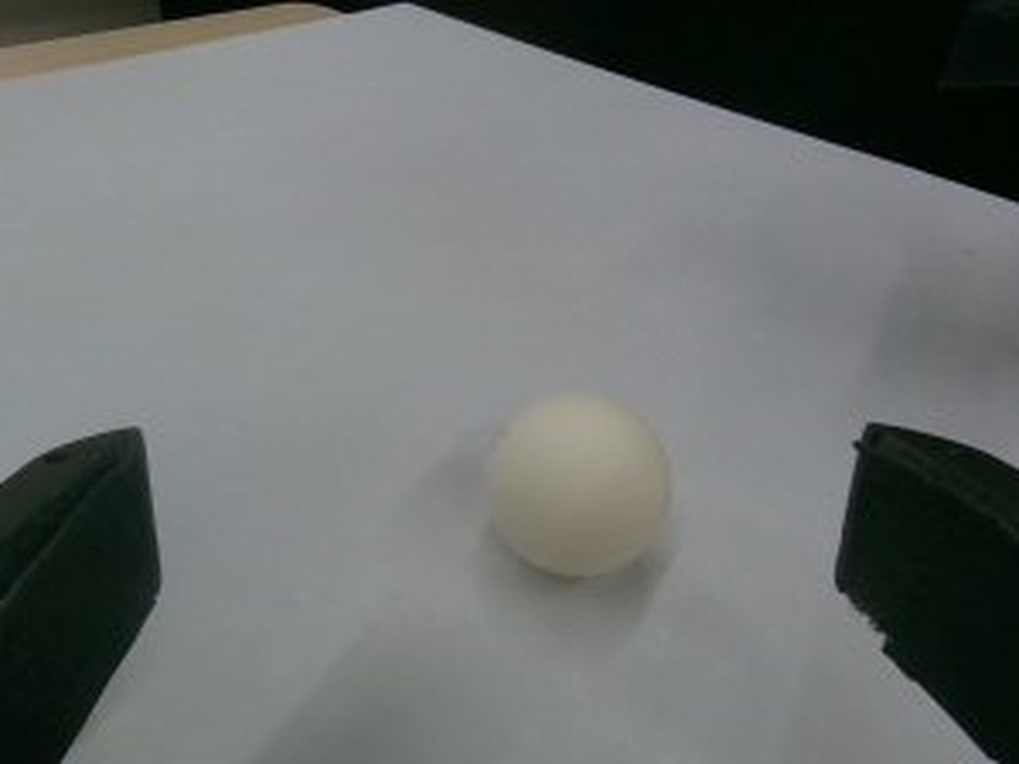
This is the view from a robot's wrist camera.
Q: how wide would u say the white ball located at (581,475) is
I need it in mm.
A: 38
